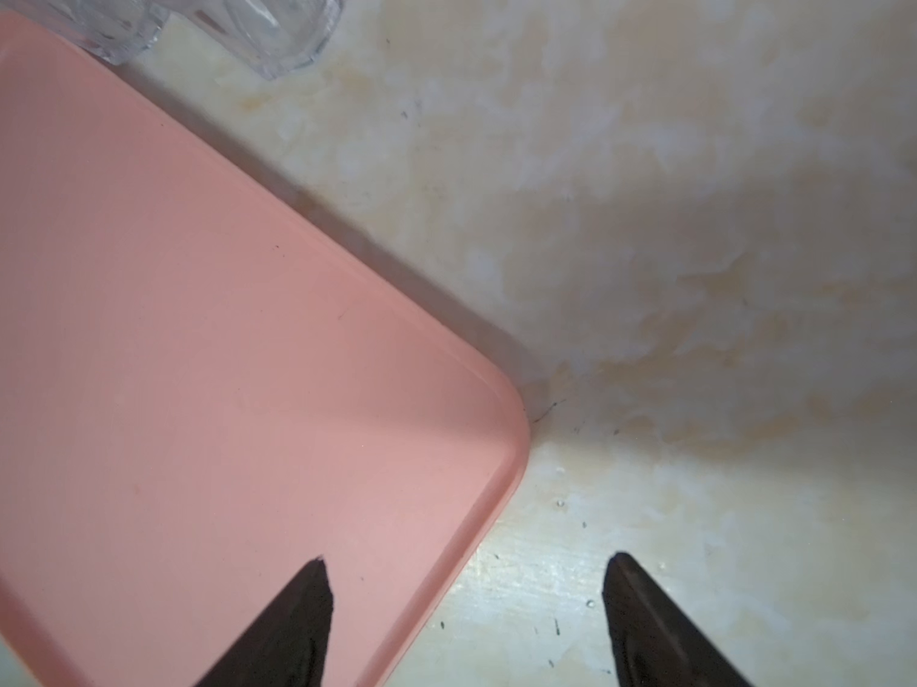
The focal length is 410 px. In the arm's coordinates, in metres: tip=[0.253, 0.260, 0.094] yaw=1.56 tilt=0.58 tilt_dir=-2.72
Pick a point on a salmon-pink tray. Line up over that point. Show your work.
Salmon-pink tray: at (190, 410)
Where the gripper would land: (513, 483)
Error right in the picture ~ -0.164 m
Error up in the picture ~ 0.026 m
Picture right, in the arm's axes = (cos(yaw), sin(yaw)) = (cos(1.56), sin(1.56)) = (0.011, 1.000)
Picture up, in the arm's axes = (-sin(yaw), cos(yaw)) = (-1.000, 0.011)
Move = error right * picture right + error up * picture up = -0.164 * (0.011, 1.000) + 0.026 * (-1.000, 0.011) = (-0.028, -0.164) m
Target = tip + move = (0.253, 0.260) + (-0.028, -0.164) = (0.225, 0.096) m
Distance to move = sqrt((-0.028)**2 + (-0.164)**2) = 0.166 m
Lined up before moving (within 0.02 m)? 0.166 >= 0.02, so no
